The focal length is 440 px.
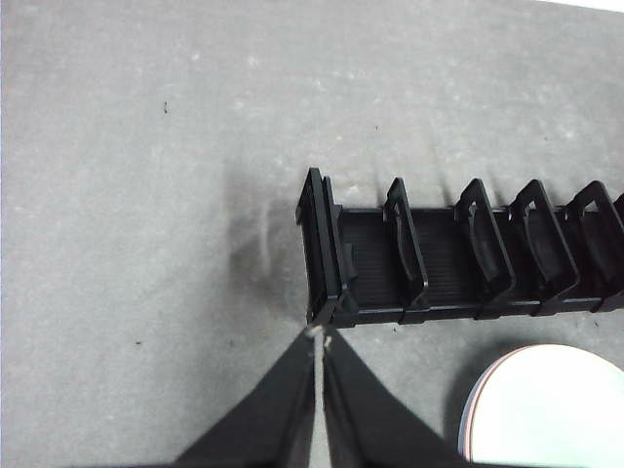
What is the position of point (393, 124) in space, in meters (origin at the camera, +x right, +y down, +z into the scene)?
(0.089, -0.133, 0.533)

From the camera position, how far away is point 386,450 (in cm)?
6.8

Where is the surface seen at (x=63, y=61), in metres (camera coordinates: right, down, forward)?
(-0.277, -0.188, 0.482)

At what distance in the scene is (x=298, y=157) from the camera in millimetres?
482

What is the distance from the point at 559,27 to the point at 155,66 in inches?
24.12

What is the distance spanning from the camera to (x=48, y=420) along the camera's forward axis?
1.057 feet

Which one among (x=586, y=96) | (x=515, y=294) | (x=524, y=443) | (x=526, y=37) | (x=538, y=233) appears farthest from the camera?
(x=526, y=37)

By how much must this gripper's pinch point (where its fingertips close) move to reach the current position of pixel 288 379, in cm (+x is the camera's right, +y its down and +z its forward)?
(-0.7, 0.0, -3.2)

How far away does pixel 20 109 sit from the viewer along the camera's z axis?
44.3cm

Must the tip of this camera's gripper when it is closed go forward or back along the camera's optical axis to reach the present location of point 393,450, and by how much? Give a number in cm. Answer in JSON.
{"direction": "back", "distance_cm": 5.5}

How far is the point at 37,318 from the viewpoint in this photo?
354mm

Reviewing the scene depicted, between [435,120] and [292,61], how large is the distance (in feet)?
0.629

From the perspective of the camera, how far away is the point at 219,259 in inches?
16.02

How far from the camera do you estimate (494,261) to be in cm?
38.8

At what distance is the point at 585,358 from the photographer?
407 mm

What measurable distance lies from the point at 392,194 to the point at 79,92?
1.127ft

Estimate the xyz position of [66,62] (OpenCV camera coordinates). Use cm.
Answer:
(-27.4, -18.7, 48.3)

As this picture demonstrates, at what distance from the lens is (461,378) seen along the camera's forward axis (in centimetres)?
39.9

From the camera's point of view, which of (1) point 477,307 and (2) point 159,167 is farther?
(2) point 159,167

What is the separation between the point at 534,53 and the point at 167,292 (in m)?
0.614

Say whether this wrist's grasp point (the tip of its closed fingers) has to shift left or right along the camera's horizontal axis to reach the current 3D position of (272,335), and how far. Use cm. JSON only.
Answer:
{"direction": "left", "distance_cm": 4.2}

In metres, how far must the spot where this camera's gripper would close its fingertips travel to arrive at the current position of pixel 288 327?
0.273

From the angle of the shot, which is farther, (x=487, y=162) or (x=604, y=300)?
(x=487, y=162)

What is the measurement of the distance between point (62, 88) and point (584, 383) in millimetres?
592

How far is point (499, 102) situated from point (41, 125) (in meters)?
0.538

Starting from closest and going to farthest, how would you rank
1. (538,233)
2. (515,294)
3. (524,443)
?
(524,443)
(515,294)
(538,233)

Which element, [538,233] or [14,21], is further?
[14,21]
